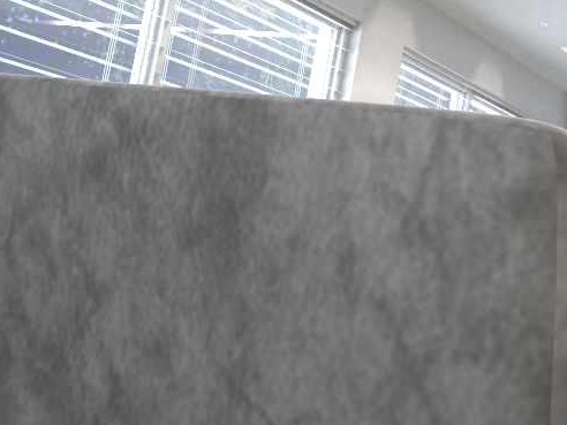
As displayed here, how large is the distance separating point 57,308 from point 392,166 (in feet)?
0.59

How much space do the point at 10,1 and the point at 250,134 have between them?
4.29m

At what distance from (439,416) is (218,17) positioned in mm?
5448

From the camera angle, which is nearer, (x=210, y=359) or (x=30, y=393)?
(x=210, y=359)

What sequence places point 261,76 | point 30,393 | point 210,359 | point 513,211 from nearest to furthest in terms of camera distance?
point 513,211
point 210,359
point 30,393
point 261,76

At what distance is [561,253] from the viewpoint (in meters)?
0.31

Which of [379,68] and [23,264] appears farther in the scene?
[379,68]

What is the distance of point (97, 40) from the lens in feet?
16.0

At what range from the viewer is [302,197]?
361 mm

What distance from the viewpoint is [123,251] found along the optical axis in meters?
0.42

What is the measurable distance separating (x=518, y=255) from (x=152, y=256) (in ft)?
0.51

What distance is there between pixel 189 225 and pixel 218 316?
0.12ft

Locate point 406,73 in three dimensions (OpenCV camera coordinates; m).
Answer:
(0.92, -1.04, 7.61)

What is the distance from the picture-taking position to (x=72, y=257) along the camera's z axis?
44 centimetres

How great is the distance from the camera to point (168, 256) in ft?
1.32

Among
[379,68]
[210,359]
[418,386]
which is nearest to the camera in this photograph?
[418,386]

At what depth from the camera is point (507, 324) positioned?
32 cm

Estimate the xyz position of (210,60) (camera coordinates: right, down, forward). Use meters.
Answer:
(-0.41, -0.85, 5.64)

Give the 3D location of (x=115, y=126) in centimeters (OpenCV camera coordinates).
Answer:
(-7, -4, 42)

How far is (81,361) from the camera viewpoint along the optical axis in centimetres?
43

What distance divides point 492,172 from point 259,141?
0.09 metres

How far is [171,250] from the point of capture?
40 cm

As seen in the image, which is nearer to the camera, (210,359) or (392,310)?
(392,310)
